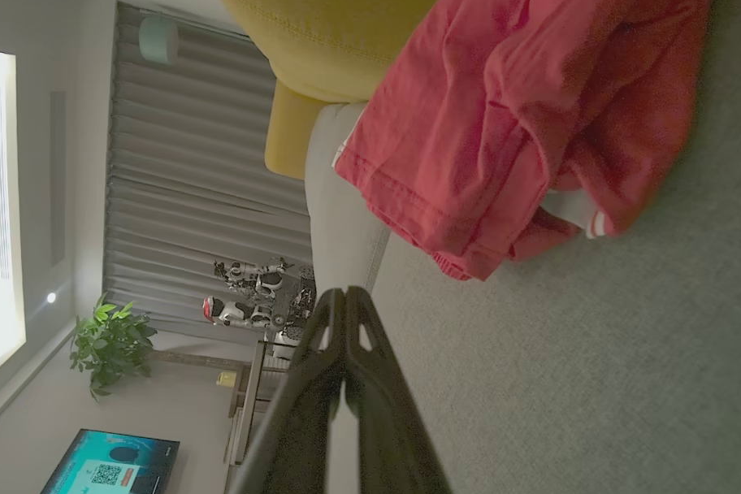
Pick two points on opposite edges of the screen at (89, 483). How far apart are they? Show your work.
Actual size ≈ 72.7 cm
Edge pixels: (49, 478), (163, 492)
Size in the image = √((163 - 49)² + (492 - 478)²) = 115 px
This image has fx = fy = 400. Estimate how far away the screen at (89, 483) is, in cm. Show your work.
Distance = focal length × actual size / size in the image = 400 × 72.7 / 115 = 252.9 cm
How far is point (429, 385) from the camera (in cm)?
28.2
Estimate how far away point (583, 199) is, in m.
0.169
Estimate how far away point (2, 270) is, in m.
2.934
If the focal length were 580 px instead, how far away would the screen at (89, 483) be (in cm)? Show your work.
Distance = focal length × actual size / size in the image = 580 × 72.7 / 115 = 366.7 cm
